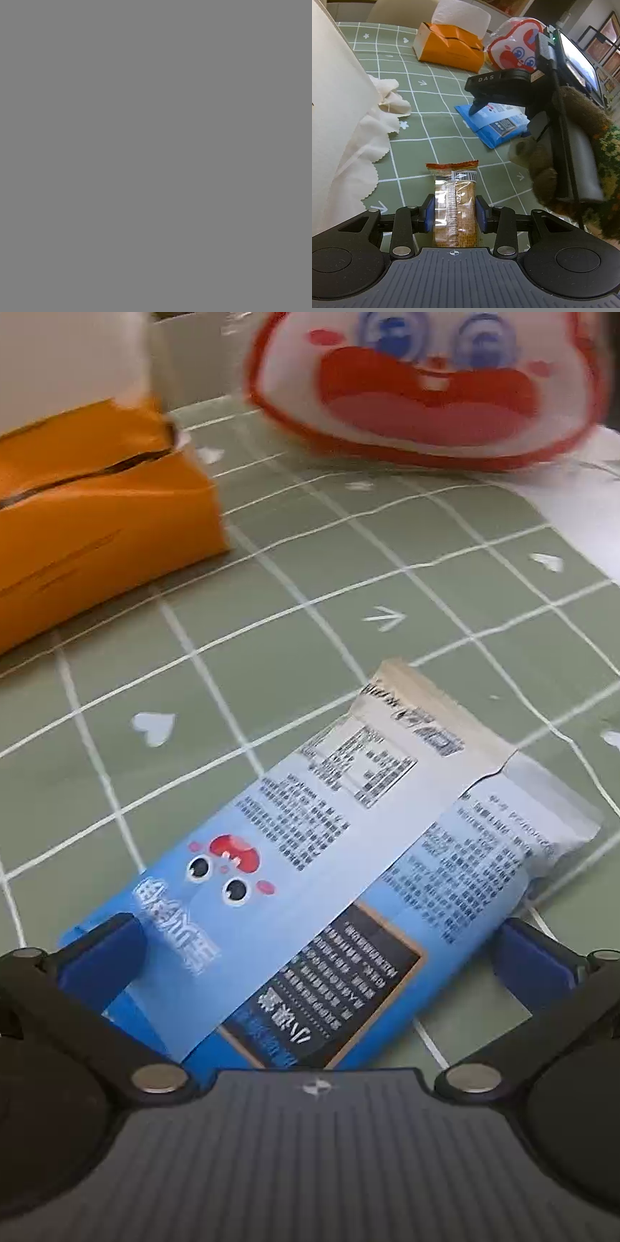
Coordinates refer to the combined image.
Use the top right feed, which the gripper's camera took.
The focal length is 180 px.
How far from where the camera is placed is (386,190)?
0.158 metres

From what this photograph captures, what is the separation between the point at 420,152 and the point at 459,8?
32.6 centimetres

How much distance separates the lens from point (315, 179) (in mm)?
98

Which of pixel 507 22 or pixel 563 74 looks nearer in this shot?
pixel 563 74

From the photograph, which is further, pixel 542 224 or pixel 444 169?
pixel 444 169

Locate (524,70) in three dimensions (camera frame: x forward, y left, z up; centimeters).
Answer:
(17.6, -6.7, 9.2)

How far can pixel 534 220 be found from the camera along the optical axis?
83 millimetres

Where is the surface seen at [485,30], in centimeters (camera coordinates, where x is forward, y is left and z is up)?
(35.2, -5.1, 29.5)

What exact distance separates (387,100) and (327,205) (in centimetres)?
15.1

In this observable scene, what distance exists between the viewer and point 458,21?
1.005ft

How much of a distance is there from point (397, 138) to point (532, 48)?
0.447 meters

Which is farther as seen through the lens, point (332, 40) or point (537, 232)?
point (332, 40)

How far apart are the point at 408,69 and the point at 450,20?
14.9 cm

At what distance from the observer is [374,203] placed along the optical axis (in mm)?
145

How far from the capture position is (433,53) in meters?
0.317

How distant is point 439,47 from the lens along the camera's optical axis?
1.015ft

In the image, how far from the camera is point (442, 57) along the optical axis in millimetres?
333
